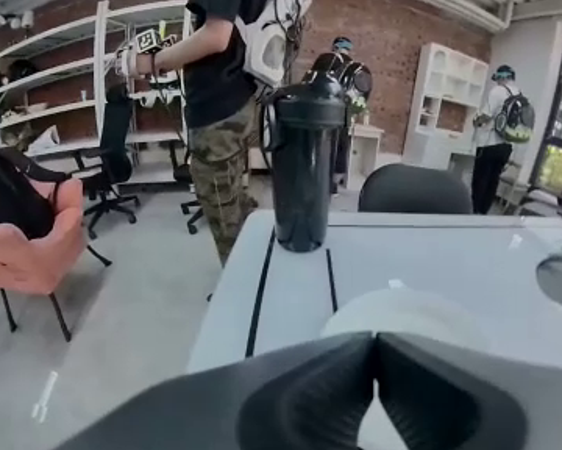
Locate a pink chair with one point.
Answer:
[22, 247]

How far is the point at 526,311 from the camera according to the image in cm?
16.7

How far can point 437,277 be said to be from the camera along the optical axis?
0.810 ft

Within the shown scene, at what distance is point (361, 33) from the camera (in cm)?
226.3

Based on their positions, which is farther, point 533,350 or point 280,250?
point 280,250

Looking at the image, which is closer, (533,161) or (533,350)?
(533,350)

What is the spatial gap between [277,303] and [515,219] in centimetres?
54.8

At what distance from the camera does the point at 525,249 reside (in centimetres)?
26.3

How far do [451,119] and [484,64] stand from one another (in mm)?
952

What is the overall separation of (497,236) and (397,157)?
122.79 inches

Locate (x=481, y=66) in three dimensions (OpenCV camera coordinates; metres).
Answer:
(2.523, -2.252, 2.014)

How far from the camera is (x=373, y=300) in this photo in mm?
217

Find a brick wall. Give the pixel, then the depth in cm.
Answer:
(395, 33), 221.0 cm

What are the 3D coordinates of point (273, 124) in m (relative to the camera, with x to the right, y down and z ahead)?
(-0.011, -0.102, 0.237)

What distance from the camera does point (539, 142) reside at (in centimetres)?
167.8

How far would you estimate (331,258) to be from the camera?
30.1cm

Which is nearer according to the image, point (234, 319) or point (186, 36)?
point (234, 319)

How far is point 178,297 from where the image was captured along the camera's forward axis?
1384 millimetres

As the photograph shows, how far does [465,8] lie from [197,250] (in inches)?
157.33
